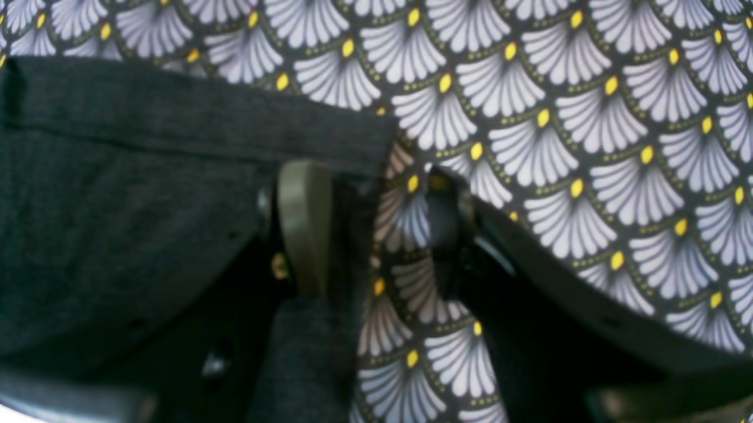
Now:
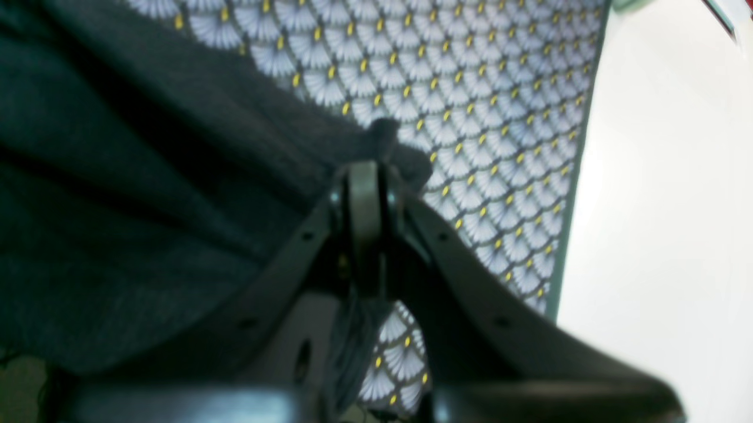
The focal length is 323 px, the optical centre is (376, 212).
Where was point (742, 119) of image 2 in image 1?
out of view
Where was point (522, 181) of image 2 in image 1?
out of view
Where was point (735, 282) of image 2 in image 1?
out of view
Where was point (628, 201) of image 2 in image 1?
out of view
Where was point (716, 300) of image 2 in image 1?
out of view
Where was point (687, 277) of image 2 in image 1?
out of view
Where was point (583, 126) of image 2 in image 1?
out of view
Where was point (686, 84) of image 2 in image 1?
out of view
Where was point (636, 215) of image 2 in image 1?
out of view
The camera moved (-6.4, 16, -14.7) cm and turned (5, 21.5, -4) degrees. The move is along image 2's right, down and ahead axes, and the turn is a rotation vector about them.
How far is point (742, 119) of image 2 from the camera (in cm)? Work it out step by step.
In image 1: out of view, so can't triangulate
Estimated depth ~ 47.6 cm
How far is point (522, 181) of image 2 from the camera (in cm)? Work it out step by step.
In image 1: out of view, so can't triangulate
Estimated depth ~ 29.0 cm
